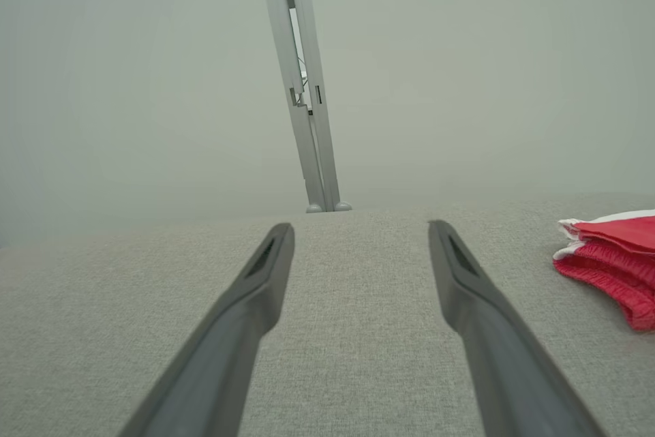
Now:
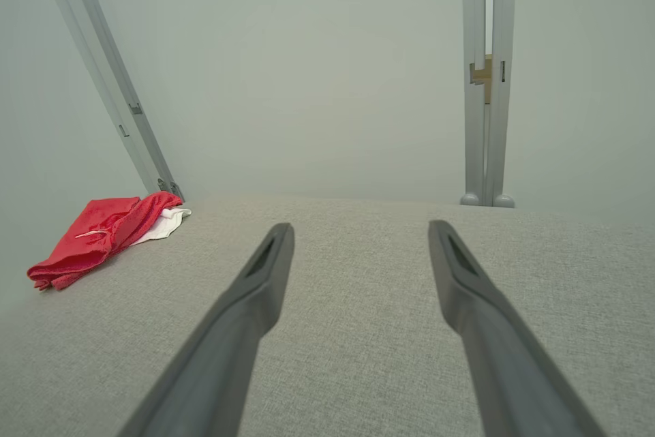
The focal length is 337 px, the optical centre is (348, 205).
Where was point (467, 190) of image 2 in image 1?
[311, 201]
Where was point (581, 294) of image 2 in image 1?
[354, 271]
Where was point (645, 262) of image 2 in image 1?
[407, 238]
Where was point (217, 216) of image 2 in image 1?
[22, 262]
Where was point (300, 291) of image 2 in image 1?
[103, 320]
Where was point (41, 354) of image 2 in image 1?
out of view
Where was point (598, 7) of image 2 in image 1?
[381, 40]
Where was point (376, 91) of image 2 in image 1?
[209, 115]
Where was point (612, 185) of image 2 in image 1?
[419, 183]
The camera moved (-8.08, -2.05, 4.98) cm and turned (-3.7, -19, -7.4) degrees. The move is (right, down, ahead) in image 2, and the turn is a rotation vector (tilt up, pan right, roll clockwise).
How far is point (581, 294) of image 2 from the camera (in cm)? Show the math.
In image 1: (354, 271)
Lens distortion: small
Without the rotation = (354, 271) rotated by (3.7, 19, 7.4) degrees = (462, 259)
Disparity in x = 462 - 581 = -119 px
Pixels from centre = 462 - 348 = 114 px
Depth = (focal length * move right - pixels from centre * move ahead) / disparity = (337 * (-8.08) - 114 * 4.98) / (-119) = (-2722.96 - 567.72) / (-119) = -3290.68 / (-119) = 27.7 cm
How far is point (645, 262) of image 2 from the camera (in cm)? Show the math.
In image 1: (407, 238)
Lens distortion: too large to triangulate
Depth ~ 29.2 cm
